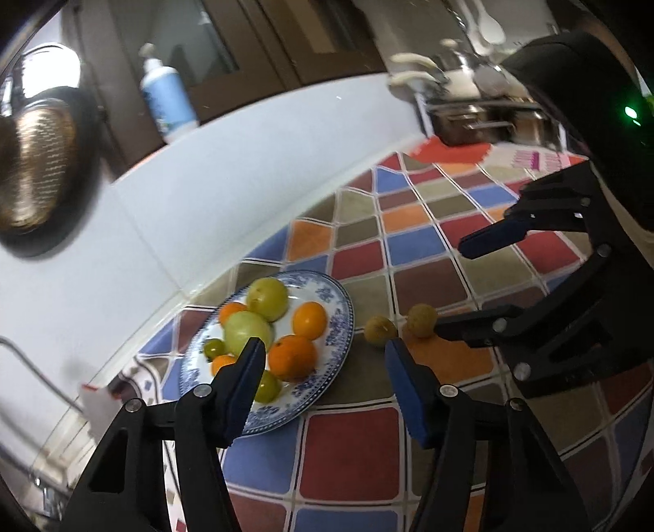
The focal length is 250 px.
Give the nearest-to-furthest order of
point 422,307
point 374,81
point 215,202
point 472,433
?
1. point 472,433
2. point 422,307
3. point 215,202
4. point 374,81

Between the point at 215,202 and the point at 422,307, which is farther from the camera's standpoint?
the point at 215,202

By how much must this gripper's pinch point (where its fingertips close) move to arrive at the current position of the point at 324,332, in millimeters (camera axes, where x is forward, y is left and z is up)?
(99, -1, -16)

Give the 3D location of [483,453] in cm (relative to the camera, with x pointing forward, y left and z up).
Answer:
(10.3, -9.8, -10.8)

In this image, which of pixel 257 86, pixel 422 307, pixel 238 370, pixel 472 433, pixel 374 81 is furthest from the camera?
pixel 374 81

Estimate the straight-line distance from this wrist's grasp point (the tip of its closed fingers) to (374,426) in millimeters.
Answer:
80

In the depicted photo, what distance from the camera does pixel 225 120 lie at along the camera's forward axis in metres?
0.298

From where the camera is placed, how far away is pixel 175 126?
0.860 ft

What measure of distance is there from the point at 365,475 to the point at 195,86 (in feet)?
1.807

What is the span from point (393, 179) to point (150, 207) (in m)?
0.436

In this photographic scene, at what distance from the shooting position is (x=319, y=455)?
14.6 centimetres

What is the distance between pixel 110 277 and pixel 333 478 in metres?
0.345

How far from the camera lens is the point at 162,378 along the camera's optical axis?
0.912 feet

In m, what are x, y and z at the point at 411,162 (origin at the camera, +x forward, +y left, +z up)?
(0.497, -0.196, 0.258)

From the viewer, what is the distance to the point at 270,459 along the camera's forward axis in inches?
6.04

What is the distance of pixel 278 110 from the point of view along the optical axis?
13.54 inches

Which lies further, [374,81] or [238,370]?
[374,81]

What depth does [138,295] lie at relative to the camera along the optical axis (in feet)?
0.924

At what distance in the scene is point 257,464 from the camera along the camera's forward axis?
15.2 cm

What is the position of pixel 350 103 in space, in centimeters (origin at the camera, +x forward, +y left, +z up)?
(43.0, -5.6, 36.3)

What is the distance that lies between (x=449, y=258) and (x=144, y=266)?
0.384 metres

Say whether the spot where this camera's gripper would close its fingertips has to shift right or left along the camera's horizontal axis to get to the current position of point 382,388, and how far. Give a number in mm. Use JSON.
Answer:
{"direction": "right", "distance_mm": 45}

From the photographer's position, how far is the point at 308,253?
0.376 meters

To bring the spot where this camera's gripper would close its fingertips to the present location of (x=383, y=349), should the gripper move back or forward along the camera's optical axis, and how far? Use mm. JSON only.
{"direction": "forward", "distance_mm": 69}

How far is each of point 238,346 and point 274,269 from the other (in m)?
0.165

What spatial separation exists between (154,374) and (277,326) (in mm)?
212
